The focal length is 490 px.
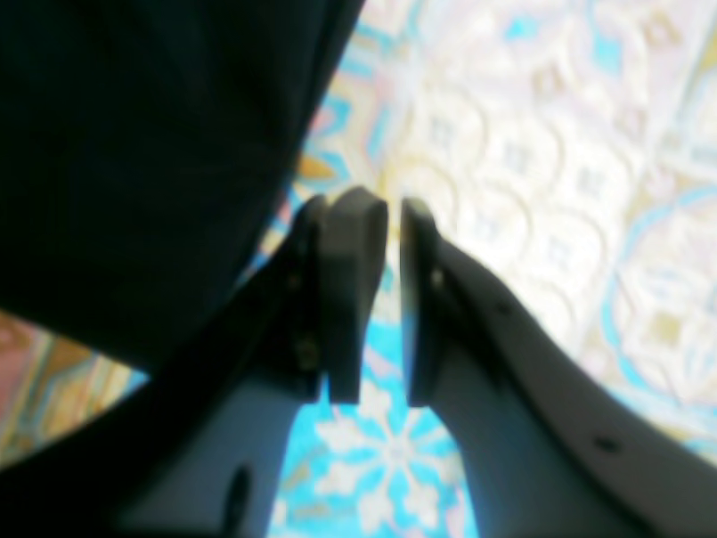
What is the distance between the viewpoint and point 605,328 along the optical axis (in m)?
0.180

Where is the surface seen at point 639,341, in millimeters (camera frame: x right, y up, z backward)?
(105, -27, -180)

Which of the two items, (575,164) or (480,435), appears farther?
(575,164)

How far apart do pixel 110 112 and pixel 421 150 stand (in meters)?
0.106

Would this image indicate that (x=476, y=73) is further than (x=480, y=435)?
Yes

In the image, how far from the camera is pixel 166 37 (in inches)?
6.31

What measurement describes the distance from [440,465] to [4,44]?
0.692 ft

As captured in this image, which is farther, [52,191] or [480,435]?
[52,191]

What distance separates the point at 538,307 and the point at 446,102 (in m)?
0.082

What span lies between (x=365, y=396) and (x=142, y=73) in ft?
0.444

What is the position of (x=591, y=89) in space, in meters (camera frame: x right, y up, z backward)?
(0.085, 0.065, -0.173)

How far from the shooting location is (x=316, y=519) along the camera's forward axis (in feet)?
0.607

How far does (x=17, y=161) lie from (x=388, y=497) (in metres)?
0.177

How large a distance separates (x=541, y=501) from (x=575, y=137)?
149 mm

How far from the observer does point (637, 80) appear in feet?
0.566

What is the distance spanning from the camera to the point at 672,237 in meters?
0.177

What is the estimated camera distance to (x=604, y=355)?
0.180 meters

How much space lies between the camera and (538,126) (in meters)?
0.174

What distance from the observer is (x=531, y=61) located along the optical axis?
17.3cm

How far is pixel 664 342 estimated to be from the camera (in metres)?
0.180

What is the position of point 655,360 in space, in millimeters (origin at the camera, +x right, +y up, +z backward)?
(112, -34, -180)
